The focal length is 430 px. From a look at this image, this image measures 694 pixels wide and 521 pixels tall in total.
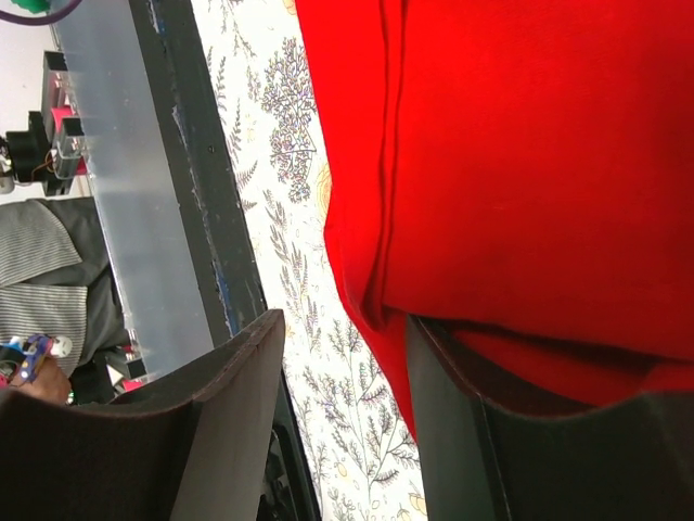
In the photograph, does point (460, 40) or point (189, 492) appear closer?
point (189, 492)

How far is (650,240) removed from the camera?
81 mm

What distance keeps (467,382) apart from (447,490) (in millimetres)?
23

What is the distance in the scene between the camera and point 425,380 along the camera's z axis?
111 millimetres

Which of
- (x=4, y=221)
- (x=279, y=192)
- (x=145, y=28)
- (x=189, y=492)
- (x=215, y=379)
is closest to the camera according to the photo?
(x=189, y=492)

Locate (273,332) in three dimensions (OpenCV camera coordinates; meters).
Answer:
(-0.022, 0.020, 0.130)

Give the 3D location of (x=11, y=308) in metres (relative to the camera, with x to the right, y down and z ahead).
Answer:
(-0.628, 0.081, 0.787)

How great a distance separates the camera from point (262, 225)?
0.282 metres

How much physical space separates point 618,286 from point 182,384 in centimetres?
8.9

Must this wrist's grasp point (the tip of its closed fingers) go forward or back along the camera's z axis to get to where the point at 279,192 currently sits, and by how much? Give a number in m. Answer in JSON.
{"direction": "forward", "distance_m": 0.108}

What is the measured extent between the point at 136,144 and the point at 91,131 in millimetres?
247

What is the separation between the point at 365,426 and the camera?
239 millimetres

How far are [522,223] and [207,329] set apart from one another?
367 mm

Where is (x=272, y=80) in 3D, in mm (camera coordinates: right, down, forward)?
(-42, -103, 237)

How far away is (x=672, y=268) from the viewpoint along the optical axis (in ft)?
0.259

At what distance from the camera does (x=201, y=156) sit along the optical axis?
0.339 m

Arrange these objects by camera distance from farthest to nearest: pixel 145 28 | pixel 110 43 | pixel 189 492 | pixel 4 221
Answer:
pixel 4 221, pixel 110 43, pixel 145 28, pixel 189 492

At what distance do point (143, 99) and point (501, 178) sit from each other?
0.419 m

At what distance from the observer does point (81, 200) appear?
93.4 cm

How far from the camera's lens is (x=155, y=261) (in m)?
0.508

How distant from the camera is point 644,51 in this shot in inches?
2.98

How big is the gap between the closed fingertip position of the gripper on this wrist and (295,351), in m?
0.144

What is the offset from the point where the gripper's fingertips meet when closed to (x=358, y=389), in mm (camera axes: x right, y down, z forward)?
(7, 50, 88)

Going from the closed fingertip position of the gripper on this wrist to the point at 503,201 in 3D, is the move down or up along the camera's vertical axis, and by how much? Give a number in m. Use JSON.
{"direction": "up", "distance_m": 0.034}

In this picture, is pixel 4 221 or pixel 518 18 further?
pixel 4 221

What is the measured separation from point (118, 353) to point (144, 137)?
54.6 centimetres
